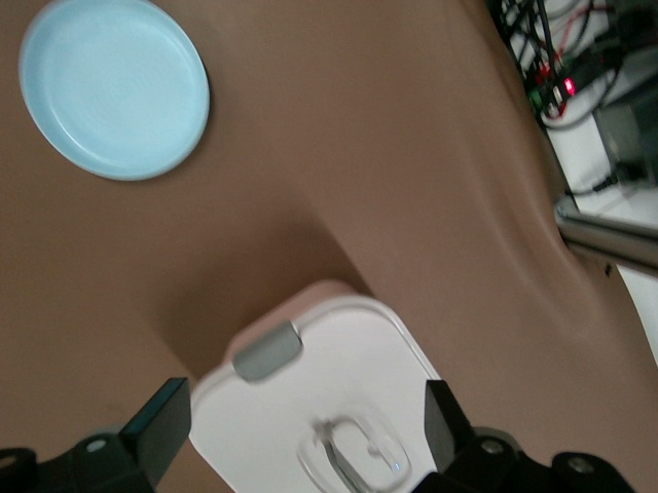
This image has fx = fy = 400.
side shift to align with the blue plate at [113, 86]: 226 millimetres to the left
wrist-cam vertical offset from the tool axis to the blue plate at [113, 86]: 216 millimetres up
lens-to-blue plate at [113, 86] distance: 426 millimetres
